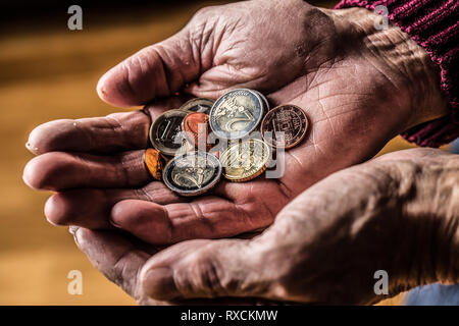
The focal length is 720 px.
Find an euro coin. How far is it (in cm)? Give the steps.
Location: (192, 173)
Edges: (163, 179), (220, 166)
Span in pixels = sqrt((220 - 163)^2 + (179 - 166)^2) = 58 px
Physical span ≈ 2.5 cm
Depth = focal length * physical span / span in pixels = 720 * 2.5 / 58 = 31.0 cm
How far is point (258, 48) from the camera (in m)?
0.33
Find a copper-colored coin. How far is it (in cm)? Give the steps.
Location: (285, 126)
Edges: (263, 139), (305, 114)
Span in pixels = sqrt((305 - 263)^2 + (139 - 114)^2) = 49 px
Physical span ≈ 2.1 cm
Depth = focal length * physical span / span in pixels = 720 * 2.1 / 49 = 30.9 cm
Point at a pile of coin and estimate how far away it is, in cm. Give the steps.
Location: (231, 133)
Edges: (145, 162), (304, 115)
Span in pixels = sqrt((304 - 145)^2 + (162 - 115)^2) = 166 px
Physical span ≈ 7.2 cm
Depth = focal length * physical span / span in pixels = 720 * 7.2 / 166 = 31.2 cm
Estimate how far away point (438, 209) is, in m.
0.26
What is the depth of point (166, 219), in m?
0.28
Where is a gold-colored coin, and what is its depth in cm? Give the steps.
Location: (245, 160)
Edges: (223, 172), (268, 147)
Span in pixels = sqrt((268 - 223)^2 + (172 - 147)^2) = 51 px
Physical span ≈ 2.2 cm
Depth = focal length * physical span / span in pixels = 720 * 2.2 / 51 = 31.1 cm
